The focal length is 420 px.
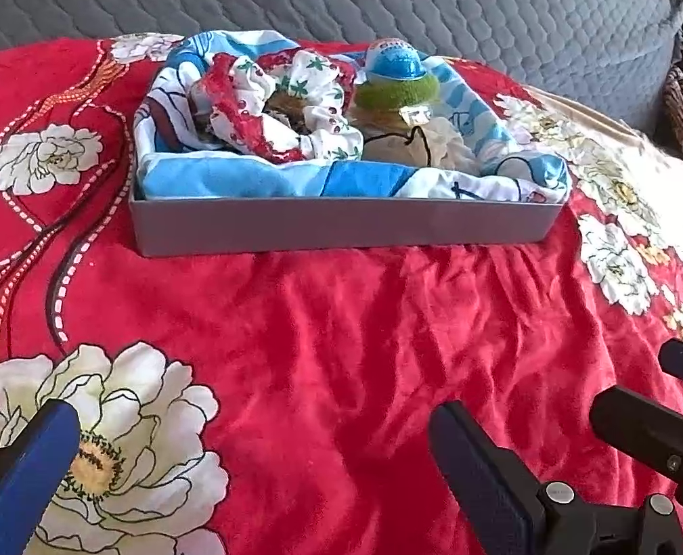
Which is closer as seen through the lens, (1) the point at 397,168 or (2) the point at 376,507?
(2) the point at 376,507

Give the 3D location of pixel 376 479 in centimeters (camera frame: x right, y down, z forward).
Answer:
(1.8, 8.5, 16.4)

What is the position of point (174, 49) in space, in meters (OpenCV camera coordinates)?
(-0.140, -0.208, 0.315)

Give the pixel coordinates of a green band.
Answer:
(397,93)

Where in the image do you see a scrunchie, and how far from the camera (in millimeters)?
(298,109), 263 millimeters

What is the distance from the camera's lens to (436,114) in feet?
0.991

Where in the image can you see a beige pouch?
(407, 147)

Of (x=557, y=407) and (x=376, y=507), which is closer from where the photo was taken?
(x=376, y=507)

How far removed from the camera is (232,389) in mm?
176

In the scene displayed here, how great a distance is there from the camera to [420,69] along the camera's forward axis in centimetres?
29.3

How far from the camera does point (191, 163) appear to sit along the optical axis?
199mm

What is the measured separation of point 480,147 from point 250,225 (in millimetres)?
219

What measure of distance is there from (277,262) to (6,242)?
0.162 metres

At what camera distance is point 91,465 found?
0.139 m

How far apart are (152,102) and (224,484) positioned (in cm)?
22.6

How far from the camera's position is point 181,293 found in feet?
0.679

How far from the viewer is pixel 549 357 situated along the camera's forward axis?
22.4 centimetres

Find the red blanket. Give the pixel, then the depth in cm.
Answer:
(332, 360), 20.0 cm

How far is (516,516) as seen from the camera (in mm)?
69

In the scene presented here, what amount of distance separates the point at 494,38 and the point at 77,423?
924 mm

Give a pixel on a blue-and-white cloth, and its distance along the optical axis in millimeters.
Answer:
[265, 181], 212 millimeters

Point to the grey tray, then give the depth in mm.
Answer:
(346, 225), 243 mm
